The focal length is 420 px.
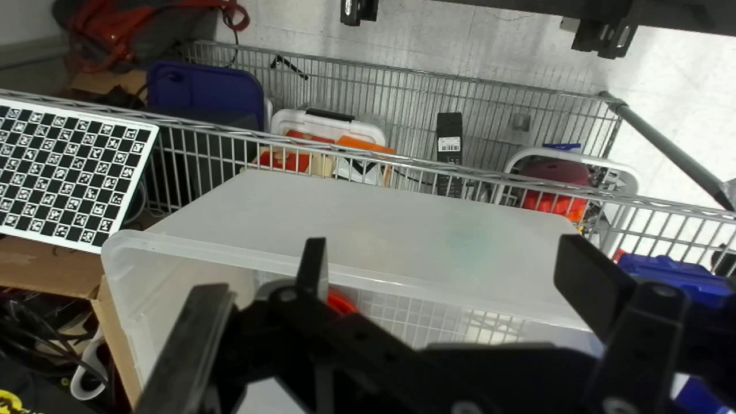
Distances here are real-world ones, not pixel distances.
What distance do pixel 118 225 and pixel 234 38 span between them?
69.6 centimetres

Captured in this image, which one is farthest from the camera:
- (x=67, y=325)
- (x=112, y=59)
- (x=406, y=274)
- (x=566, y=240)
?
(x=112, y=59)

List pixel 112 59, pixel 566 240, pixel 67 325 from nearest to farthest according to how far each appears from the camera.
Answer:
pixel 566 240 < pixel 67 325 < pixel 112 59

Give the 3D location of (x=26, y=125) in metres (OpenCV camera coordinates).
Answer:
(-0.514, -0.125, 0.633)

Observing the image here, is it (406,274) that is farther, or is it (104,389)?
(104,389)

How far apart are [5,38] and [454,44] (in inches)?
39.01

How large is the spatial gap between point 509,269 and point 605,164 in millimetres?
688

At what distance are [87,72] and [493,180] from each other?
3.421 ft

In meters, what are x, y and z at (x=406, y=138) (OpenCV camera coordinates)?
(0.095, -0.184, 1.110)

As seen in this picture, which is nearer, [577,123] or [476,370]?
[476,370]

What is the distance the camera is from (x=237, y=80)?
976 millimetres

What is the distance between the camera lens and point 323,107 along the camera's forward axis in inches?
43.93

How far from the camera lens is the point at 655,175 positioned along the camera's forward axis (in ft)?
3.479

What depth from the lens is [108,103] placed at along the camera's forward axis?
3.491 ft

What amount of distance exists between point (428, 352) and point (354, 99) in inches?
41.17

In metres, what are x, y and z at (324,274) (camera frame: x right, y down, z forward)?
(-0.016, 0.022, 0.142)

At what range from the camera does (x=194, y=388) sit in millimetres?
81

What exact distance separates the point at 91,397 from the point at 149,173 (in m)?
0.329

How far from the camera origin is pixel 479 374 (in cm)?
8.7

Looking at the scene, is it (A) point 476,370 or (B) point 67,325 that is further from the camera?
(B) point 67,325

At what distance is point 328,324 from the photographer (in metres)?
0.096

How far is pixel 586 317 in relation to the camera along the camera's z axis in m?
0.140

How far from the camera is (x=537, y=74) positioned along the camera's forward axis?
3.308 feet
